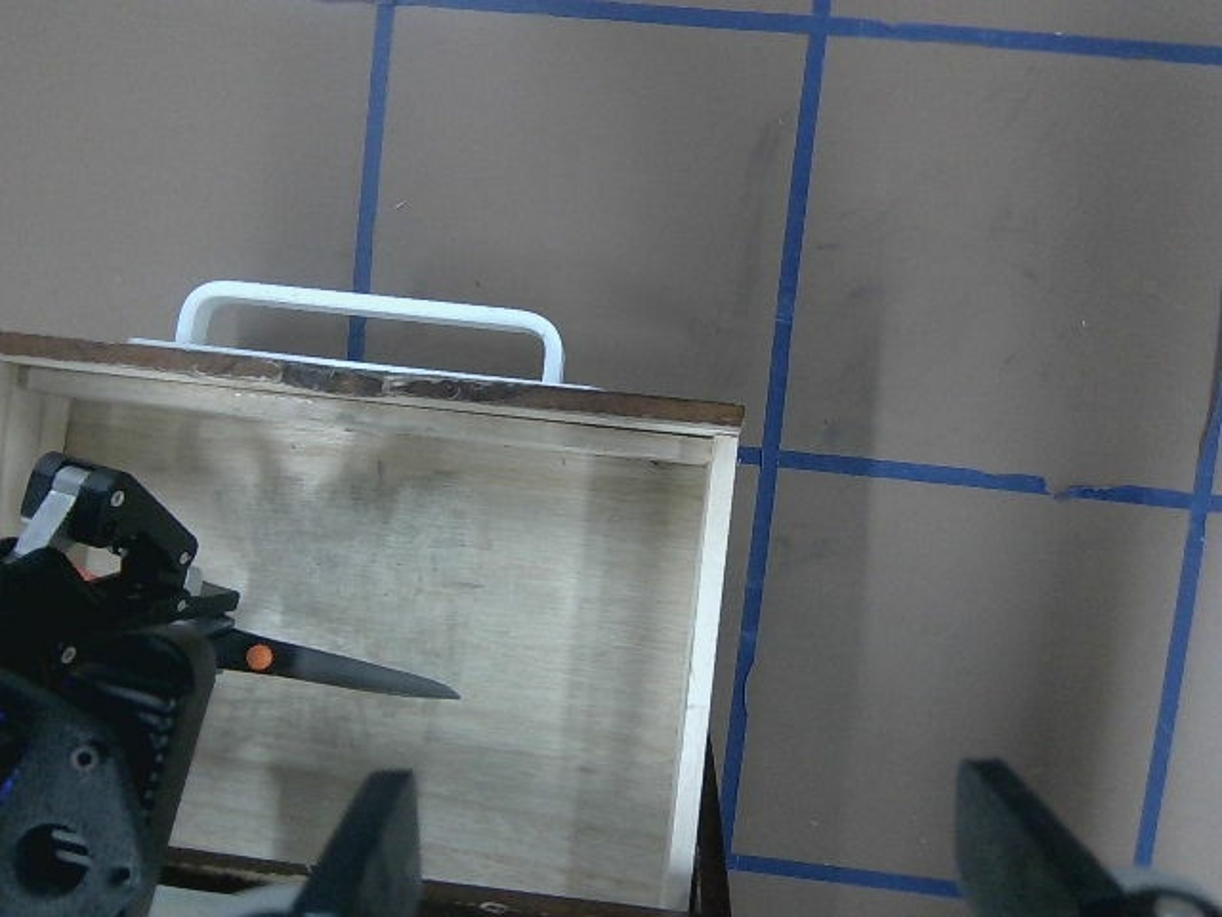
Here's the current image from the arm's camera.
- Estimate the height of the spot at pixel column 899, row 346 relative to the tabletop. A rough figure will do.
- 0 millimetres
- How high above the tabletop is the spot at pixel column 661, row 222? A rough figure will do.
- 0 millimetres
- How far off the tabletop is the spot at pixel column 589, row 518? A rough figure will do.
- 110 millimetres
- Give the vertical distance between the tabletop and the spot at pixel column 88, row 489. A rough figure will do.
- 234 millimetres
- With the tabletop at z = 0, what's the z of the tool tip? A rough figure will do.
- 354 millimetres
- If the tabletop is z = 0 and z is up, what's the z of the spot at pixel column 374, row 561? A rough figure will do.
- 113 millimetres
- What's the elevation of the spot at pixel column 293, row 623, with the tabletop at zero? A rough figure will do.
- 117 millimetres
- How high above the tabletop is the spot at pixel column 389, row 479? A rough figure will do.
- 109 millimetres
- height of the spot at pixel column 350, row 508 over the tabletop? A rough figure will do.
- 110 millimetres
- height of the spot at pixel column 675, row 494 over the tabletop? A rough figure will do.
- 108 millimetres
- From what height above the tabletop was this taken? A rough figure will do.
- 510 millimetres
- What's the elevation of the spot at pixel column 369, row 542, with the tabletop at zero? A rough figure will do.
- 112 millimetres
